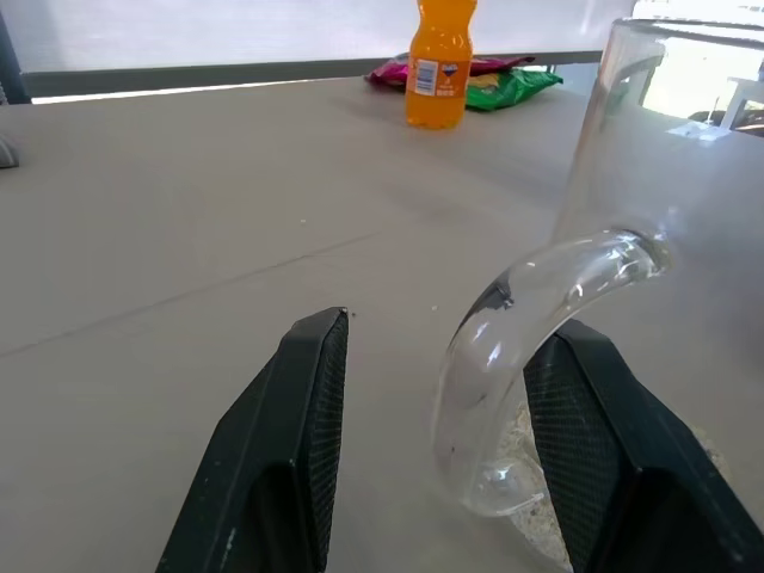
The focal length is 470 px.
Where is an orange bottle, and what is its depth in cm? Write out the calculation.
Position in the image: (442, 47)
Edge pixels: (410, 60), (469, 65)
Apparent span = sqrt((469 - 410)^2 + (65 - 60)^2) = 59 px
Physical span: about 5.9 cm
Depth = focal length * physical span / apparent span = 470 * 5.9 / 59 = 47.0 cm
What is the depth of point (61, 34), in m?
0.58
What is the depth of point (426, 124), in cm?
48.9
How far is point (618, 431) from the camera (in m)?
0.06
